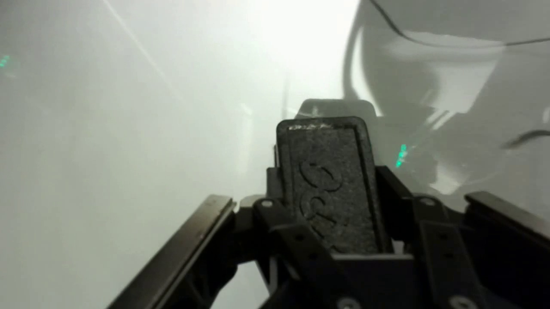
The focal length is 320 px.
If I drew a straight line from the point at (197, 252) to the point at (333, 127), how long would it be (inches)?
Estimated: 4.1in.

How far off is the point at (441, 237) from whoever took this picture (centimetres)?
9.7cm, roughly.

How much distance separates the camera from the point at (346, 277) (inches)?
I'd estimate 3.1in.

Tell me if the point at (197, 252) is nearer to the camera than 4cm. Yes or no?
No

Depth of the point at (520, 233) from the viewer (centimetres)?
The point at (520, 233) sits about 10.5cm away.

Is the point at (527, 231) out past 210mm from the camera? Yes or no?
No

